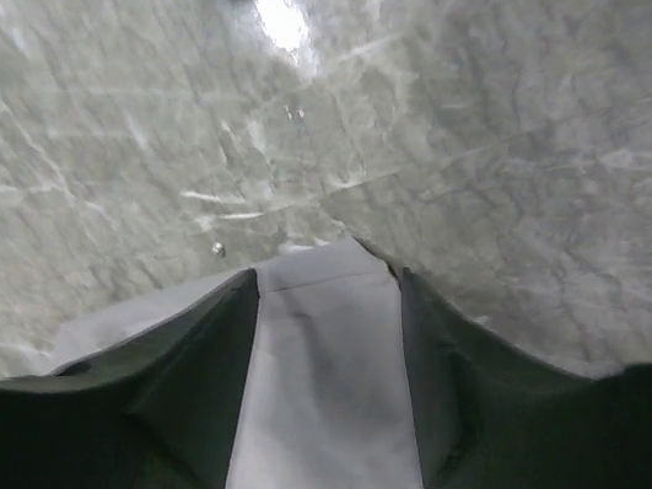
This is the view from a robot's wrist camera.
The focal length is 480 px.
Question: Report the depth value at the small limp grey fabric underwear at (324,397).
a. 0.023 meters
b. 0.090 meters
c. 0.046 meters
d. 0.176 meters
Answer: d

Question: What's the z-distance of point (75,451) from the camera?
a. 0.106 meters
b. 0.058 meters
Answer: b

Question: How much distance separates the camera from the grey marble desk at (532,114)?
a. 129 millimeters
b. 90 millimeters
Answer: a

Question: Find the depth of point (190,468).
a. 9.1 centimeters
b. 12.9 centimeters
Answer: a

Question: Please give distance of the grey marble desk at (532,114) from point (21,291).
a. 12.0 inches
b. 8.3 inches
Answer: b

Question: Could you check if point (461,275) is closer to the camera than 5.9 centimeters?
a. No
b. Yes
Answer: a

